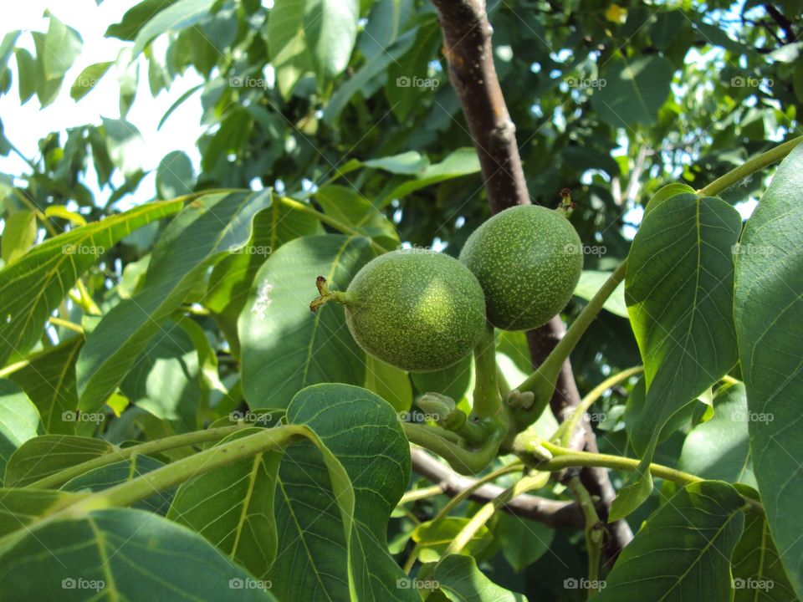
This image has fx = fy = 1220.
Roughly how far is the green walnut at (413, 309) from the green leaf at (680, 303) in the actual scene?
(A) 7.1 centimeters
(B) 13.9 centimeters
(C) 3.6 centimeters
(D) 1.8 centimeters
(A) 7.1 centimeters

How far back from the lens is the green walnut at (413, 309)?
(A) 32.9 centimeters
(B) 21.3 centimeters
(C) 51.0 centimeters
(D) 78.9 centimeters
(A) 32.9 centimeters

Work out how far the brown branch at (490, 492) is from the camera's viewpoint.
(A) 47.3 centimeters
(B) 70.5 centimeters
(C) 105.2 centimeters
(A) 47.3 centimeters

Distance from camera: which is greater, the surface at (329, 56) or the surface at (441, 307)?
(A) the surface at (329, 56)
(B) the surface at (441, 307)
(A) the surface at (329, 56)

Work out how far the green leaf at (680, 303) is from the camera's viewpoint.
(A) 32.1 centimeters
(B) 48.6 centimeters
(A) 32.1 centimeters

